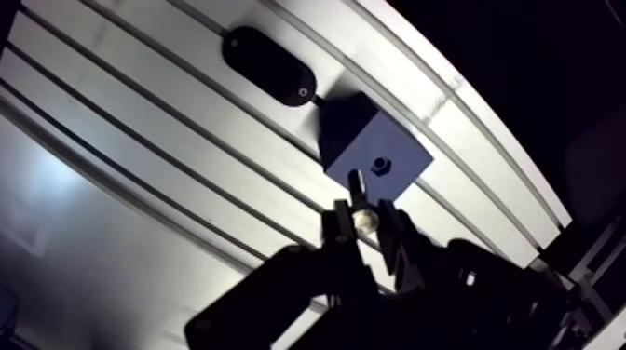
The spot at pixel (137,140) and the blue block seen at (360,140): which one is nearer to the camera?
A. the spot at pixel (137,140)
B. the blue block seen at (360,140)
B
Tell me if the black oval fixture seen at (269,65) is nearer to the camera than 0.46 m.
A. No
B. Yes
B
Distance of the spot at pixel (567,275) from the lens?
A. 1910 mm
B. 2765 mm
A
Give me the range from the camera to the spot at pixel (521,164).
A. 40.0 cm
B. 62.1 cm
A
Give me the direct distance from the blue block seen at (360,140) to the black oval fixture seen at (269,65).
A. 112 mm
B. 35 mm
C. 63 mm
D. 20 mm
A
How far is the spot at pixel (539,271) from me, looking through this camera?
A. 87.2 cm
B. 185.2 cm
B
